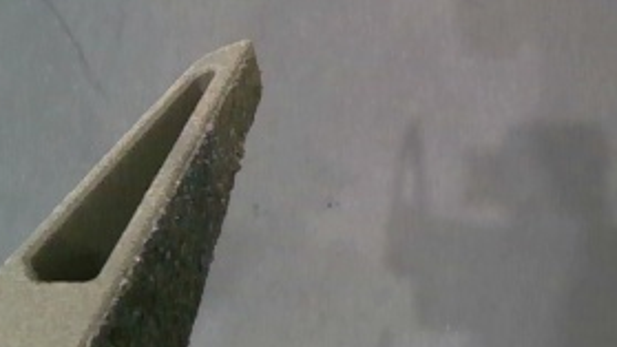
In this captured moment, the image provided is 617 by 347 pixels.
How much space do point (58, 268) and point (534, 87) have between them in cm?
23.3

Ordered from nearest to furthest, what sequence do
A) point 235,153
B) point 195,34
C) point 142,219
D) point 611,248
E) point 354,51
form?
point 142,219 → point 235,153 → point 611,248 → point 354,51 → point 195,34

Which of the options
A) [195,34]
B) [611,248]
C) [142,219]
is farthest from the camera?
[195,34]

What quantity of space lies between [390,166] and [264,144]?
0.06m

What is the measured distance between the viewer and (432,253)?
303mm

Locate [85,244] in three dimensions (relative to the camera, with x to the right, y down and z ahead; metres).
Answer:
(-0.026, 0.008, 0.095)

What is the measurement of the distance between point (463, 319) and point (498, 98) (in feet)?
0.31

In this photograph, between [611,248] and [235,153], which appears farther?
[611,248]

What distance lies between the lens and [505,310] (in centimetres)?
29.6

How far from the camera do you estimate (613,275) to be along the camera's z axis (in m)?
0.28

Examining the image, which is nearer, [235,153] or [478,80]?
[235,153]

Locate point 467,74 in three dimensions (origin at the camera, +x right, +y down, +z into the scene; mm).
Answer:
(66, -41, 294)

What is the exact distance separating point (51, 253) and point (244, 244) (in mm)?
236

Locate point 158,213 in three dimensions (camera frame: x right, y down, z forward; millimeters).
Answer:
(-17, 4, 93)

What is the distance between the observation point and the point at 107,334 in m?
0.08

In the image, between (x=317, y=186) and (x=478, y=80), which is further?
(x=317, y=186)

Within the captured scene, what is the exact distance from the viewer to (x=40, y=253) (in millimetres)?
90

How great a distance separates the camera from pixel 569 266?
0.29 m

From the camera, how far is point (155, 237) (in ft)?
0.30

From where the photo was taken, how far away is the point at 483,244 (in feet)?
0.97

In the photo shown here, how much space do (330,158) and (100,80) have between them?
10.9cm

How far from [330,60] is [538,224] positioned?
112 mm

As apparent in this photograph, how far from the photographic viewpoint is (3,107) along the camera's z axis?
35.6cm
